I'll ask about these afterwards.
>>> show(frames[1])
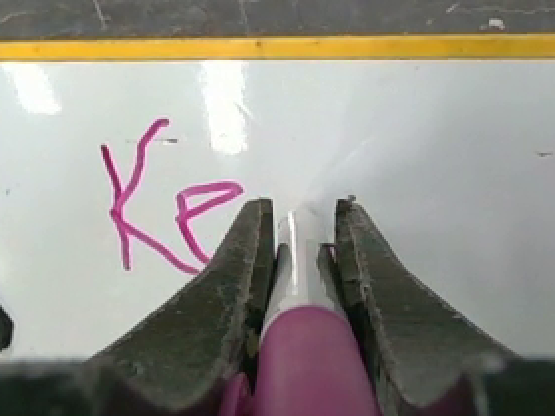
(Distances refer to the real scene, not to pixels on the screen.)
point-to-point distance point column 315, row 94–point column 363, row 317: 113 millimetres
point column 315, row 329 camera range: 96 millimetres
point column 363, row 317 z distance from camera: 100 millimetres
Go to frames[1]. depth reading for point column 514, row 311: 204 millimetres
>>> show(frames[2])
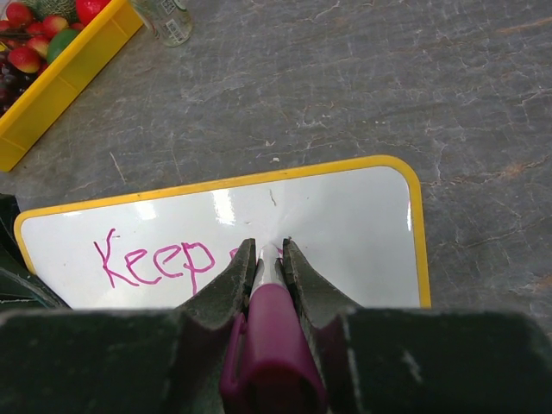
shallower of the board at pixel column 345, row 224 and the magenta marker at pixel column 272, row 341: The magenta marker
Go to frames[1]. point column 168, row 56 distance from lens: 216 millimetres
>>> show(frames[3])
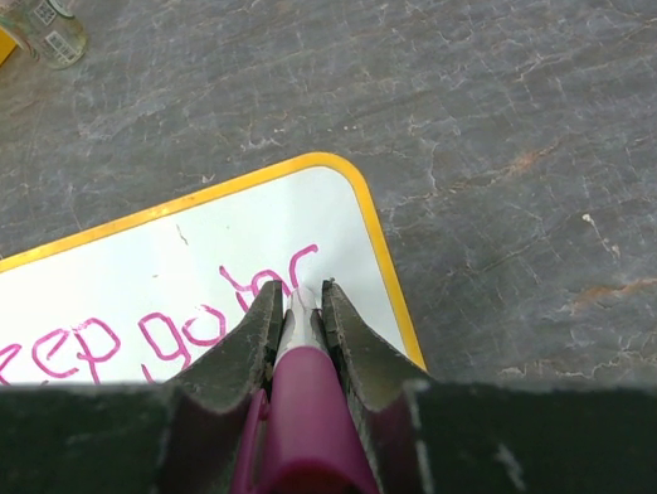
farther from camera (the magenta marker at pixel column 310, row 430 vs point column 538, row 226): Point column 538, row 226
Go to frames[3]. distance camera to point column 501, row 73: 372 millimetres
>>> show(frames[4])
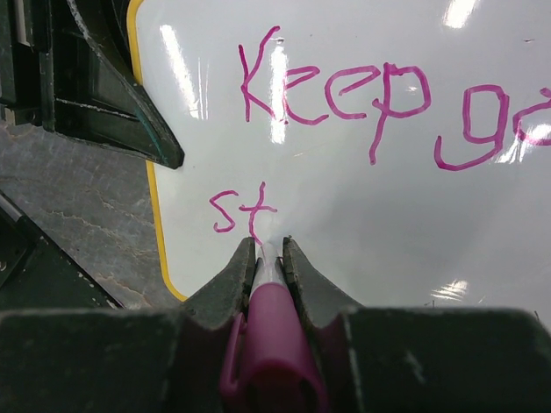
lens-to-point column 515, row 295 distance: 160 millimetres
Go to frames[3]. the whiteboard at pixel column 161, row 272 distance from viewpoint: 217 millimetres
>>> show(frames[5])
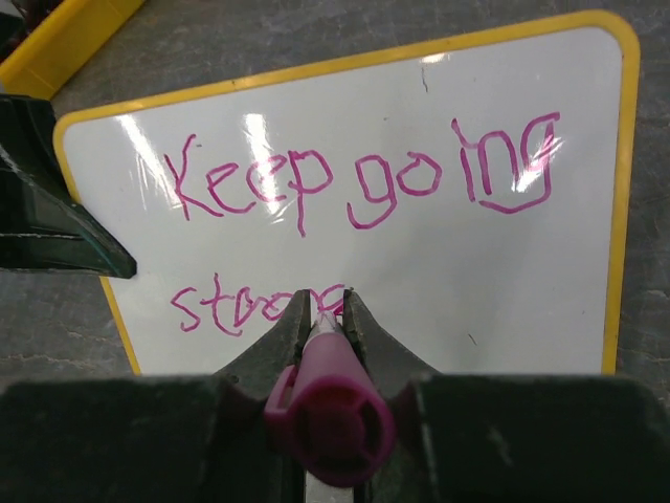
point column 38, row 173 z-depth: 243 millimetres
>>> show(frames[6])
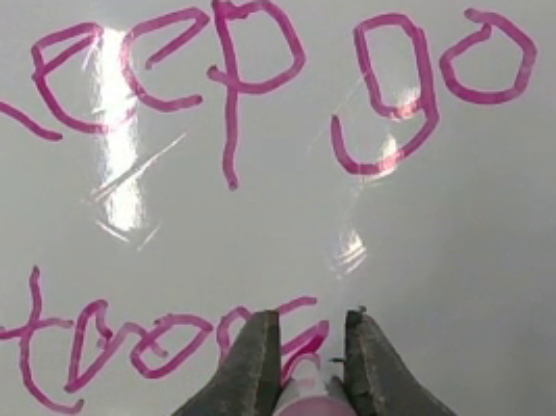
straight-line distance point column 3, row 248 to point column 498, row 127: 143 millimetres
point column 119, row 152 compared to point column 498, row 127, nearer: Point column 498, row 127
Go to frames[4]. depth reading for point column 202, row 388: 49 millimetres
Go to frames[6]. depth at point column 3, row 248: 239 millimetres
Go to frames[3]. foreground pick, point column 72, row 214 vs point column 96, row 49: Point column 72, row 214
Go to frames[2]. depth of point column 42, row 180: 505 millimetres
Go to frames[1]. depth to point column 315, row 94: 205 millimetres
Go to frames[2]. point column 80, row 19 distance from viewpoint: 553 millimetres
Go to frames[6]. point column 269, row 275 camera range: 215 millimetres
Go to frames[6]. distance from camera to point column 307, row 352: 214 millimetres
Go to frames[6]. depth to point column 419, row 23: 195 millimetres
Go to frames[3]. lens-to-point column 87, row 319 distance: 227 millimetres
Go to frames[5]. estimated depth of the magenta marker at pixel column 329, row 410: 61 millimetres
